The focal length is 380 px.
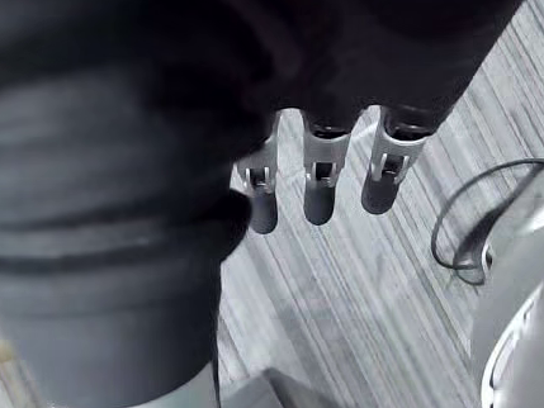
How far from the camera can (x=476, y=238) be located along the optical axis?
51.4 centimetres

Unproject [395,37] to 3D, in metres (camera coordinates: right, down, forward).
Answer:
(0.021, -0.029, 0.069)

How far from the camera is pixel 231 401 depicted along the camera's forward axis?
19.29 inches

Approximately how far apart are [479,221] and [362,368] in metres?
0.28

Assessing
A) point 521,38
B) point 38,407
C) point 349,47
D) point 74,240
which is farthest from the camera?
point 38,407

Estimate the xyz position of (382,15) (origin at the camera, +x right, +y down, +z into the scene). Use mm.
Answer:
(18, -30, 64)

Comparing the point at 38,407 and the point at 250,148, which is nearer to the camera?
the point at 250,148

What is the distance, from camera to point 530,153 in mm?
492

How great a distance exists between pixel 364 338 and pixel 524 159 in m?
0.34

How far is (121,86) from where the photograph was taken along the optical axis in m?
0.04

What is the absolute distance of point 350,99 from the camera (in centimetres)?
8.9

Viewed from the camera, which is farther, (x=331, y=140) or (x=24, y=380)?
(x=24, y=380)

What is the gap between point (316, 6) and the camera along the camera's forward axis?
0.06 metres

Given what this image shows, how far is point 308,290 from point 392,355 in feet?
0.54

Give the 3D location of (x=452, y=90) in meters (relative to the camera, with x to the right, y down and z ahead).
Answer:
(0.043, -0.027, 0.092)

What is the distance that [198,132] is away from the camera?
0.05 metres

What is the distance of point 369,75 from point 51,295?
0.07 meters

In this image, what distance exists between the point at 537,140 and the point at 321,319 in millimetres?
395

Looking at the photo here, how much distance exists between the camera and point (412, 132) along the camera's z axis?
0.442ft

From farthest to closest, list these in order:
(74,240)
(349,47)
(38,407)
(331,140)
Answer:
1. (38,407)
2. (331,140)
3. (349,47)
4. (74,240)

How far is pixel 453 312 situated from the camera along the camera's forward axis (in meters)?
0.52

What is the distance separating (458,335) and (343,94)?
0.54m
